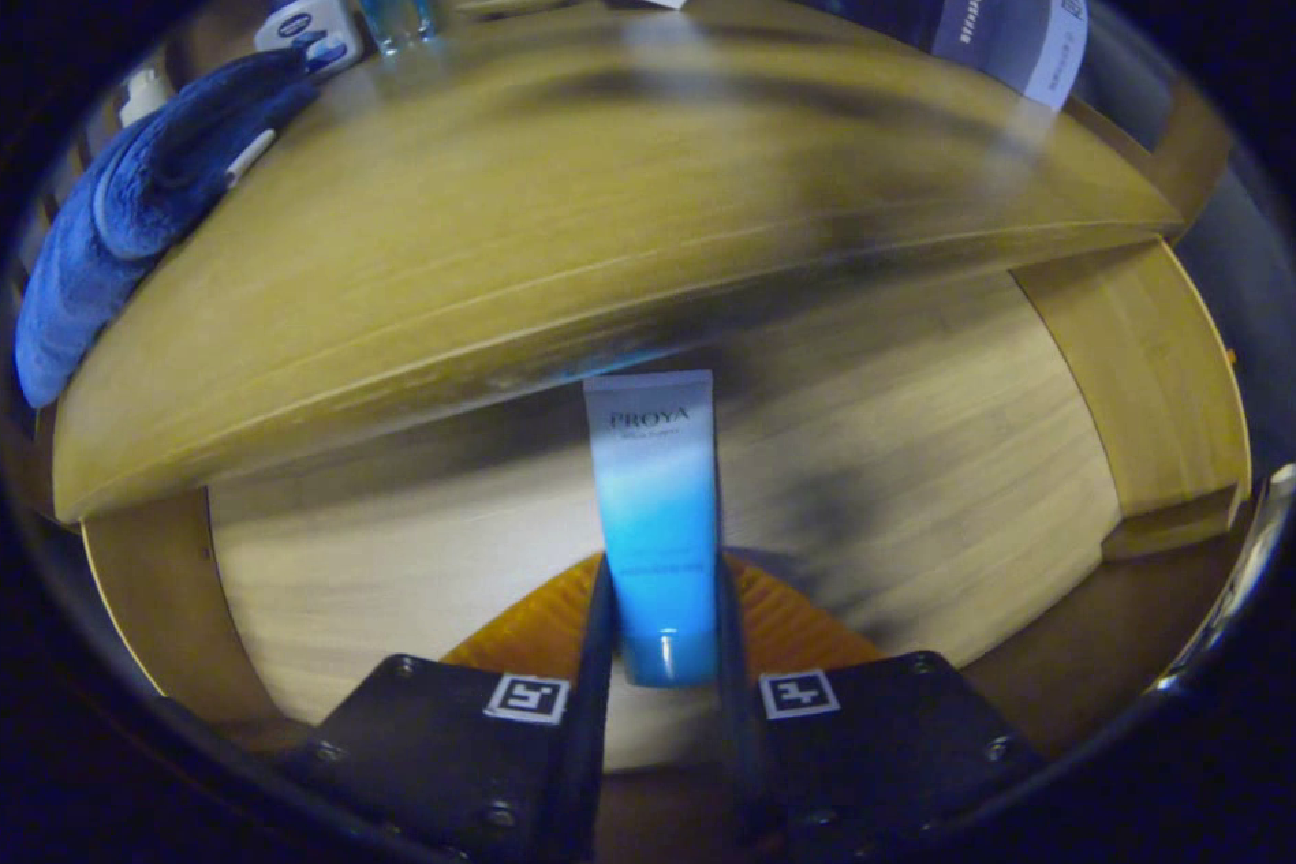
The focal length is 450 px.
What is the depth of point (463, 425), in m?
0.162
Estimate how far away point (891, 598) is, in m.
0.136
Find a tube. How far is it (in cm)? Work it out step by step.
Pixel: (654, 516)
Edges: (603, 535), (722, 526)
Apparent size = sqrt((722 - 603)^2 + (535 - 526)^2) = 119 px
Physical size: about 3.7 cm
Distance = focal length * physical size / apparent size = 450 * 3.7 / 119 = 14.0 cm
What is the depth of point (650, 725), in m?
0.121
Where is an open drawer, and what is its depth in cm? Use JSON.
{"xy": [903, 489], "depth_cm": 15.0}
